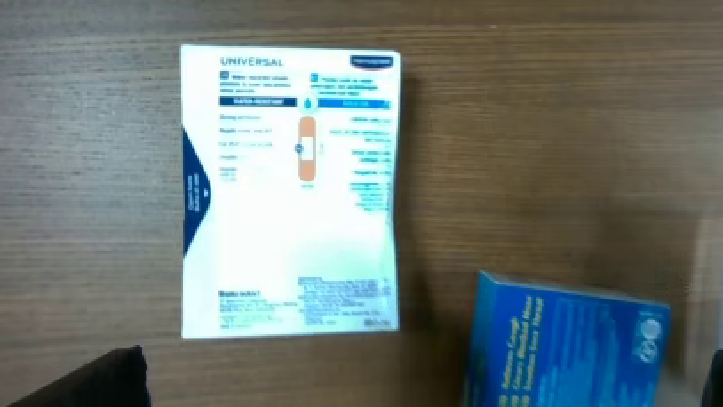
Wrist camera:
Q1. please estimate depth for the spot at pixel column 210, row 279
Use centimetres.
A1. 21.9 cm

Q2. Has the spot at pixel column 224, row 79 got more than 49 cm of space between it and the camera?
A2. no

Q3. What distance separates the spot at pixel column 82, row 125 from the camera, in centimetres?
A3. 25.2 cm

